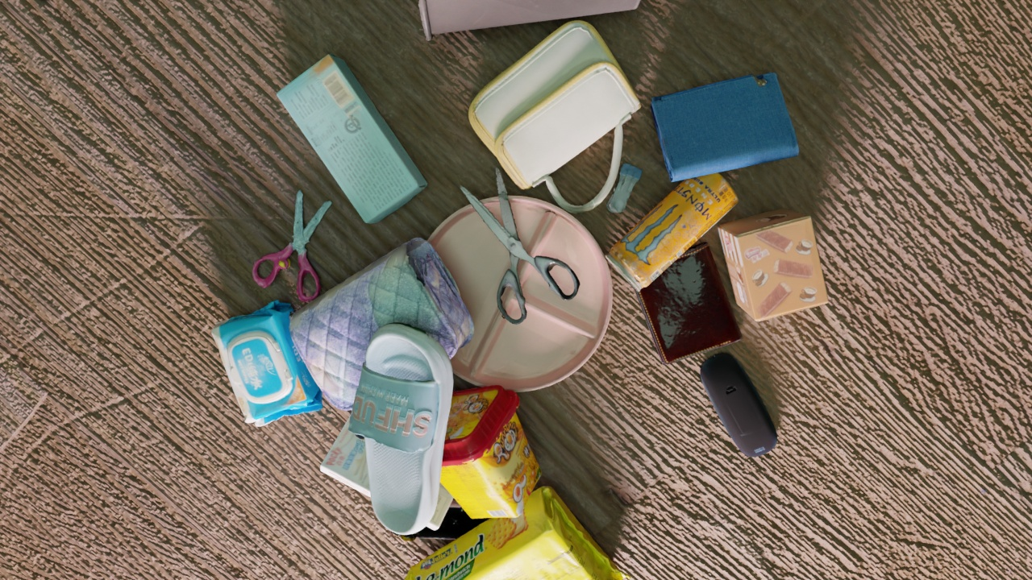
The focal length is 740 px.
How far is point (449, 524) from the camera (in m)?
0.894
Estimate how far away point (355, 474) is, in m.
0.868
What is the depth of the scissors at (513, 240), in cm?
82.1
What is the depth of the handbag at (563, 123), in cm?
79.6
